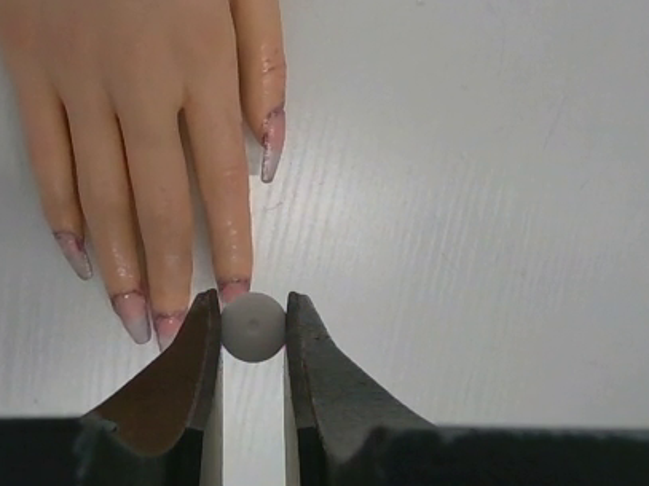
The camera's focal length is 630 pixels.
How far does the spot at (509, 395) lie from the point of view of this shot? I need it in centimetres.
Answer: approx. 28.1 cm
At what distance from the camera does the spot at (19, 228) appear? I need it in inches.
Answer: approx. 7.7 in
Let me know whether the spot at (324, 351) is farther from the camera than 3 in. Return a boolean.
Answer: true
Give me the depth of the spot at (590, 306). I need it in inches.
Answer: approx. 11.3 in
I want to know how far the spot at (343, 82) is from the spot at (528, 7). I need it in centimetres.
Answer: approx. 8.2 cm
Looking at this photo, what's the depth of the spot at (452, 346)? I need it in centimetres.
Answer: approx. 26.5 cm
